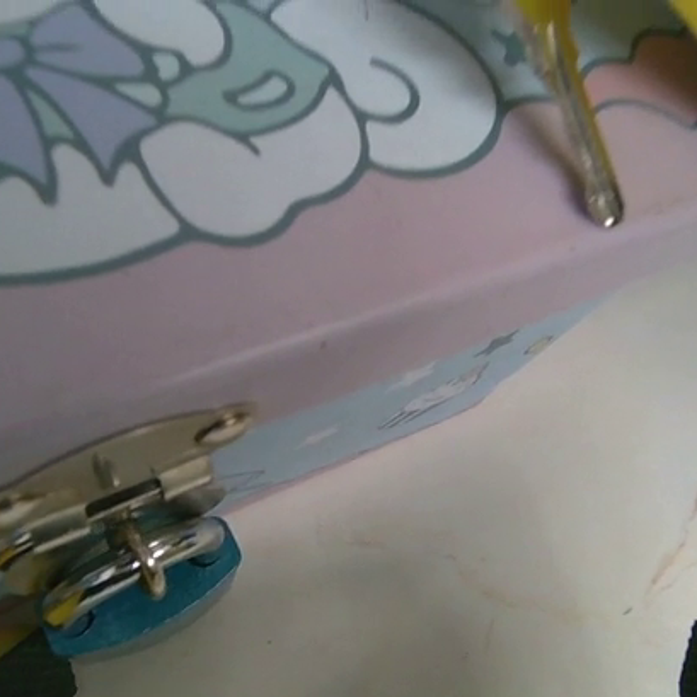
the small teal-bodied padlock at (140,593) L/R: left
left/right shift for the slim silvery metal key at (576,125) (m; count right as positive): 0.02
